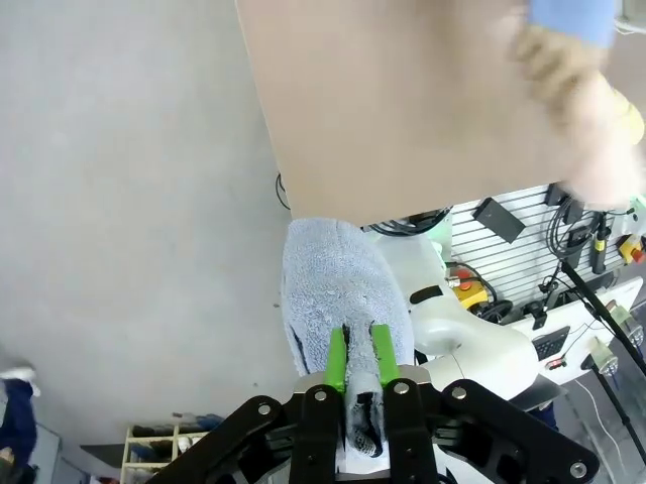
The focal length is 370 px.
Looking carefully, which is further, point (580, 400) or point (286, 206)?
point (580, 400)

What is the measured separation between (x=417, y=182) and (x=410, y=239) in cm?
21.6

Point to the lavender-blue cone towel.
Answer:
(338,287)

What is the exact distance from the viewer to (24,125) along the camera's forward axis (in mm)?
1098

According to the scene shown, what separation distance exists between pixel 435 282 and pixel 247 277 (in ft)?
4.11

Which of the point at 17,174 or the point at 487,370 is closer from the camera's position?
the point at 487,370

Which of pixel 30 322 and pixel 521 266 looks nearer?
pixel 521 266

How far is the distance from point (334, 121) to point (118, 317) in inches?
72.41

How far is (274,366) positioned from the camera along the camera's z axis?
2.22 m

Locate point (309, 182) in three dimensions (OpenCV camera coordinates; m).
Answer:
(-0.018, -0.090, 0.504)

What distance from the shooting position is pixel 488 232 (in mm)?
793

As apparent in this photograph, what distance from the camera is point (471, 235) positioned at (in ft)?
2.61

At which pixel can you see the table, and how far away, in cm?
(404,101), 44.9 cm

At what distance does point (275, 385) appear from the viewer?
93.30 inches

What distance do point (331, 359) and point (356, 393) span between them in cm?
1.8

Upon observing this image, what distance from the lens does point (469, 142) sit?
496 millimetres

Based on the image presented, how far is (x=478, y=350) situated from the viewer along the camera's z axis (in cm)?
49.7

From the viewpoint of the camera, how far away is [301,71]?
41.0 cm

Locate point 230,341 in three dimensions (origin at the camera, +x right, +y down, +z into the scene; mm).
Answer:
(-527, 543, 2018)
